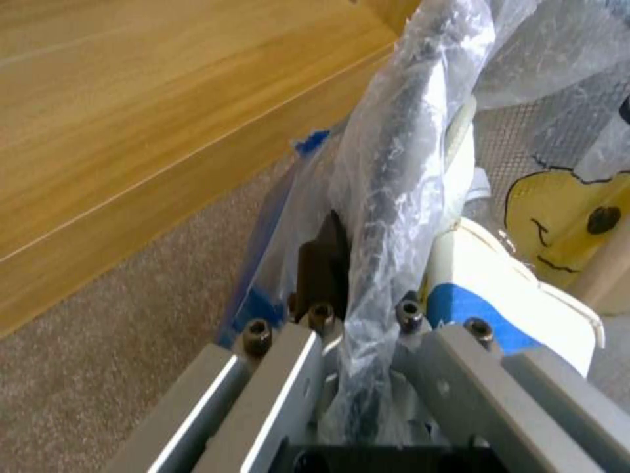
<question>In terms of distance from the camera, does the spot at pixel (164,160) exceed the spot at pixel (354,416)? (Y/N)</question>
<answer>Y</answer>
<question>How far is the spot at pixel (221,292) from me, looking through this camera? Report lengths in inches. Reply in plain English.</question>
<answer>The depth at the spot at pixel (221,292) is 12.7 in.</answer>
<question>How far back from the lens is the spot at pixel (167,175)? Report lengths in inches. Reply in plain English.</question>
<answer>The distance between the lens and the spot at pixel (167,175) is 10.3 in.</answer>
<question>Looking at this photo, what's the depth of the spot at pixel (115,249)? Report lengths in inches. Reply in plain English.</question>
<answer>The camera sees the spot at pixel (115,249) at a depth of 11.0 in.</answer>
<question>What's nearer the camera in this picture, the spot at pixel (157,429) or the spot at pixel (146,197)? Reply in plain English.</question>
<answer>Between the spot at pixel (157,429) and the spot at pixel (146,197), the lens is nearest to the spot at pixel (157,429).</answer>
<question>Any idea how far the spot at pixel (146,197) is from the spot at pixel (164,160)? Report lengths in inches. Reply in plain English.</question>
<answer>The direct distance between the spot at pixel (146,197) and the spot at pixel (164,160) works out to 1.1 in.</answer>
